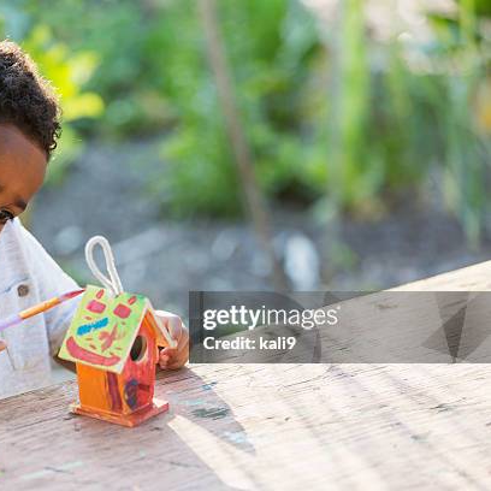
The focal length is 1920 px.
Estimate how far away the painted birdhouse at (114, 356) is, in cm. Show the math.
Opposite edges: (111, 291), (112, 423)
True span: about 11.1 cm
Span in the image = sqrt((112 - 111)^2 + (423 - 291)^2) = 132 px
Depth = focal length * true span / span in the image = 1920 * 11.1 / 132 = 161.5 cm
